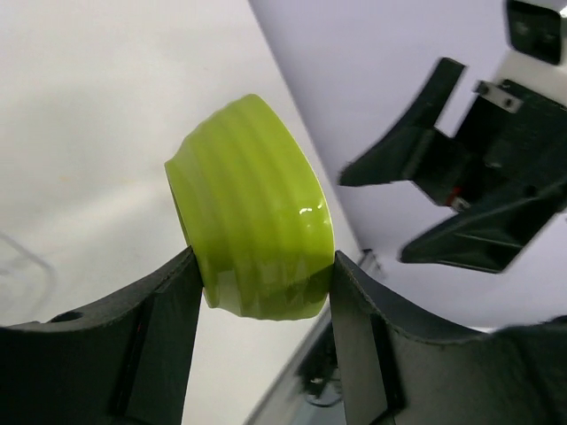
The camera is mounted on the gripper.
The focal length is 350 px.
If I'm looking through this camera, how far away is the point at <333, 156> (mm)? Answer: 808
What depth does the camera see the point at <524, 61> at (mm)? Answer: 236
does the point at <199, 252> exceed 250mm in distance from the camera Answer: no
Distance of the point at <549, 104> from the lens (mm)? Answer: 209
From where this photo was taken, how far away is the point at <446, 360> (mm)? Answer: 46
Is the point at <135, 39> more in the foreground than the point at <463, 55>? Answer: yes
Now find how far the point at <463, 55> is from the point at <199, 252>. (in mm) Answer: 646
